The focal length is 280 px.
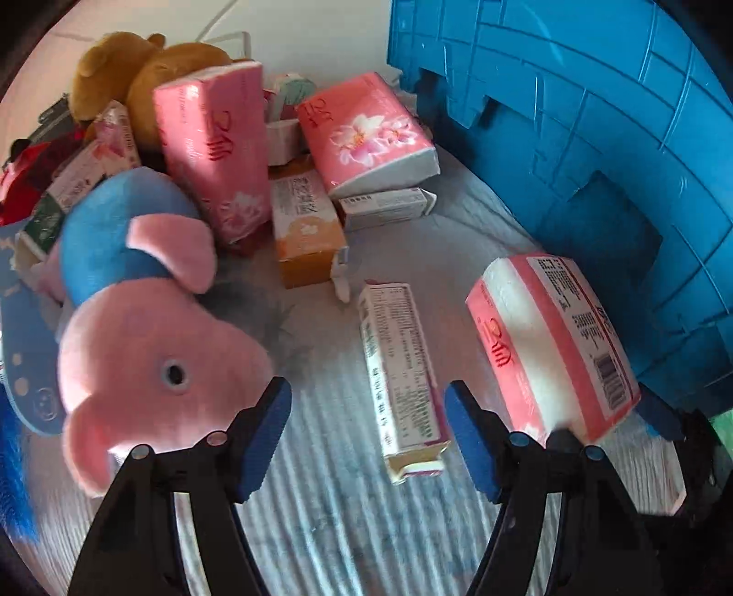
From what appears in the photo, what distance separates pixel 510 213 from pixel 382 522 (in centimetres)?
27.7

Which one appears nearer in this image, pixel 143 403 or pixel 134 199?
pixel 143 403

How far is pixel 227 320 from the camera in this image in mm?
164

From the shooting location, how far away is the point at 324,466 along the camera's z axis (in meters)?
0.123

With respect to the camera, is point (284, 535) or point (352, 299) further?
point (352, 299)

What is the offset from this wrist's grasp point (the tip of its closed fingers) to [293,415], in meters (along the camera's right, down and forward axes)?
(-0.037, 0.020, 0.006)

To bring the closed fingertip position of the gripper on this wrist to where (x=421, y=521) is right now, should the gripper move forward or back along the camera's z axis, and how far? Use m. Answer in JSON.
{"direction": "back", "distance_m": 0.022}

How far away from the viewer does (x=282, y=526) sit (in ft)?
0.340

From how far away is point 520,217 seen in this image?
0.232m

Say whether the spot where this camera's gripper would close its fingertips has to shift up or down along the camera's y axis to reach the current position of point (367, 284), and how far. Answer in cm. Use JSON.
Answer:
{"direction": "up", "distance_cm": 5.0}

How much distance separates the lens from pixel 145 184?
0.120 m

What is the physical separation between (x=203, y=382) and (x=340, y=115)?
0.670 ft

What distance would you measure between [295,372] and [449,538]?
123 millimetres

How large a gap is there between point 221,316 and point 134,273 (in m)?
0.070

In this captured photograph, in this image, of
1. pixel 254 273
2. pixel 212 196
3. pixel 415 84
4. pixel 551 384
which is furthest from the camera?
pixel 415 84

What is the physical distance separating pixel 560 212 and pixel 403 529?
9.43 inches

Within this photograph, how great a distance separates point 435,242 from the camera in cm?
20.9

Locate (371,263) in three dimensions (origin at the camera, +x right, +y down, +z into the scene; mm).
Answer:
(5, -32, 193)

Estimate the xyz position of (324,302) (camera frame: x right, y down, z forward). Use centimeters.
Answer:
(-2.5, -0.5, 17.6)

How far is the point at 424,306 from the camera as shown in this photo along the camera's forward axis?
176 mm

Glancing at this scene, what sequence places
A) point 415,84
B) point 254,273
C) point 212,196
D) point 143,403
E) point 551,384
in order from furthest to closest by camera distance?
1. point 415,84
2. point 254,273
3. point 212,196
4. point 551,384
5. point 143,403

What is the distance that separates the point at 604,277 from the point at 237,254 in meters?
0.282

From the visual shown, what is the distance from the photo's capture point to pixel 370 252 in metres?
0.199

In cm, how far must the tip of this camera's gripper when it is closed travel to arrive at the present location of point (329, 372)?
2.8

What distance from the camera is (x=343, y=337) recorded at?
0.535 ft

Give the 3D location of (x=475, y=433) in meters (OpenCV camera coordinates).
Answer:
(0.035, 0.039, 0.078)

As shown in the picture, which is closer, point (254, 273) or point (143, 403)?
point (143, 403)
